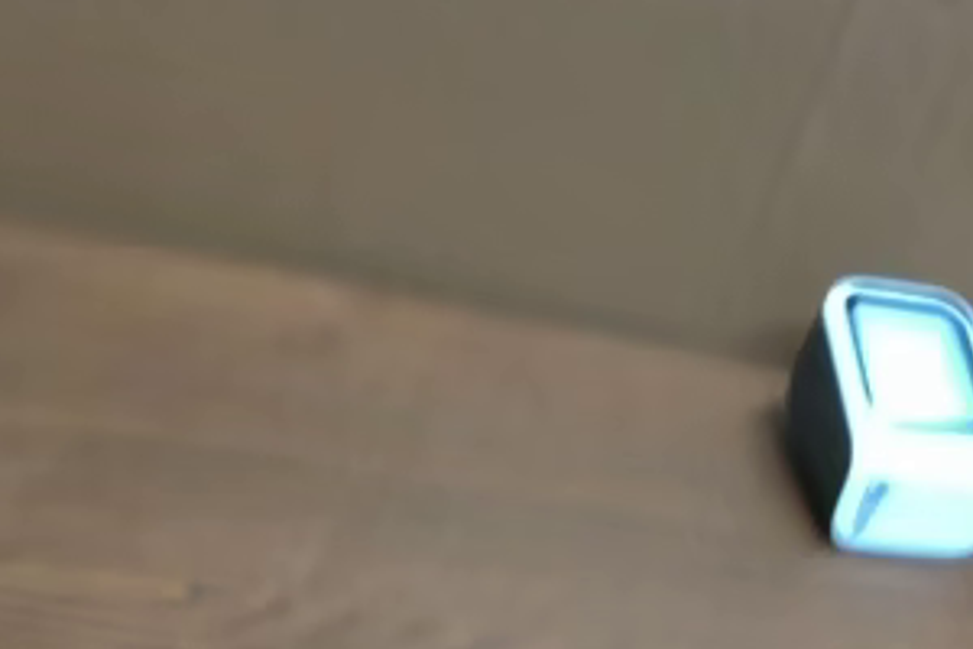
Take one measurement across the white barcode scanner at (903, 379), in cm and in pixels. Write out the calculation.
Physical size ~ 14.3 cm
Edges: (903, 283), (903, 553)
Apparent size = 553 - 283 = 270 px
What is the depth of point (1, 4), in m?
0.568
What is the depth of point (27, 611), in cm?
39.9
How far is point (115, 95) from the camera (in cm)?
59.1
